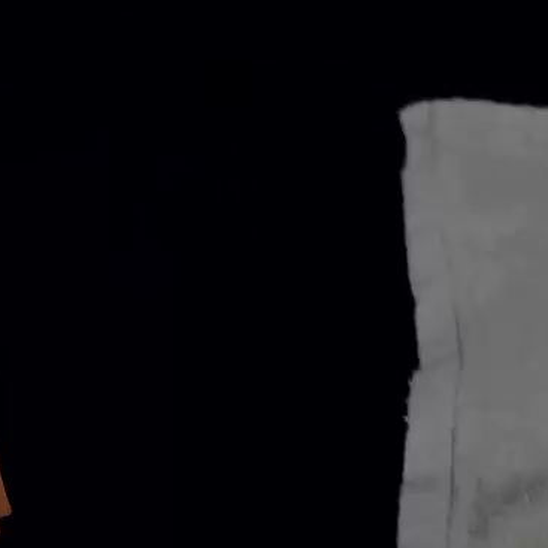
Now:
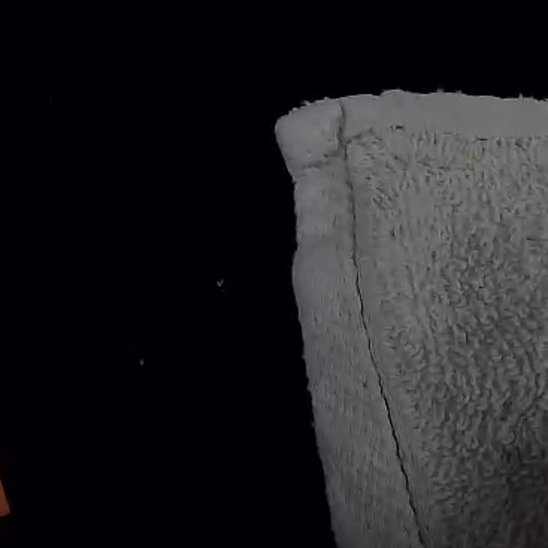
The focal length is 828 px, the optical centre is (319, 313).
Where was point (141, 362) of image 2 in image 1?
[319, 202]
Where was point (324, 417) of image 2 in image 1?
[406, 227]
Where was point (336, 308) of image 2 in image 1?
[416, 183]
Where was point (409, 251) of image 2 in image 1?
[454, 160]
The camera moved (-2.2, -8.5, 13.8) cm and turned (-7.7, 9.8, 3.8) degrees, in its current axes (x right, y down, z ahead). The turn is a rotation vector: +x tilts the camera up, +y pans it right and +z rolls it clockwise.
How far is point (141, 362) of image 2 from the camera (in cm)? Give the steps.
In image 1: (319, 202)
Lens distortion: small
Corrected for the turn = (319, 202) rotated by (7.7, -9.8, -3.8) degrees = (162, 88)
Disparity in y = 88 − 362 = -274 px
Pixels from centre = 88 − 313 = -225 px
Depth = (focal length × move down − pixels from centre × move ahead) / disparity = (828 × (-8.5) − (-225) × 13.8) / (-274) = (-7038 − (-3105)) / (-274) = -3933 / (-274) = 14.4 cm
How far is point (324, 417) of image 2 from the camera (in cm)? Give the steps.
In image 1: (406, 227)
Lens distortion: small
Corrected for the turn = (406, 227) rotated by (7.7, -9.8, -3.8) degrees = (254, 111)
Disparity in y = 111 − 417 = -306 px
Pixels from centre = 111 − 313 = -202 px
Depth = (focal length × move down − pixels from centre × move ahead) / disparity = (828 × (-8.5) − (-202) × 13.8) / (-306) = (-7038 − (-2787.6)) / (-306) = -4250.4 / (-306) = 13.9 cm
